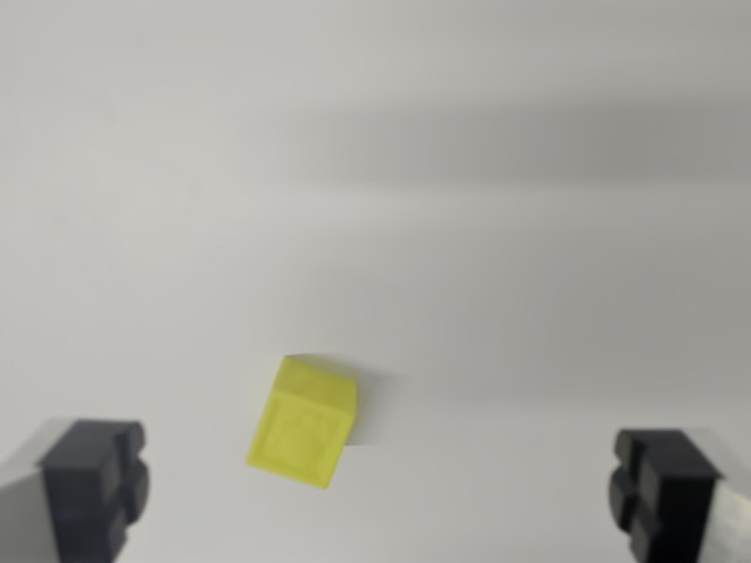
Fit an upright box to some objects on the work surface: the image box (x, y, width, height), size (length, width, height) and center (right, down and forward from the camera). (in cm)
yellow cube: [246, 357, 111, 131], [6.1, 5.4, 5.2], [-4.5, 9.0, 39.2] cm

